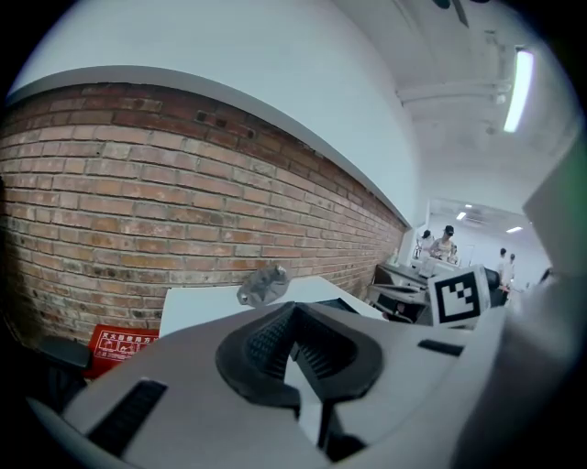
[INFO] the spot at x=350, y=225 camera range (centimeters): 99
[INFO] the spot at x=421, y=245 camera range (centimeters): 233
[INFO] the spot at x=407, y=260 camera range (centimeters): 218
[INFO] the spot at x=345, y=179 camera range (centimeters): 84
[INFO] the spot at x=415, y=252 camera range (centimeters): 236
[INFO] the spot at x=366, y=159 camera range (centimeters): 71
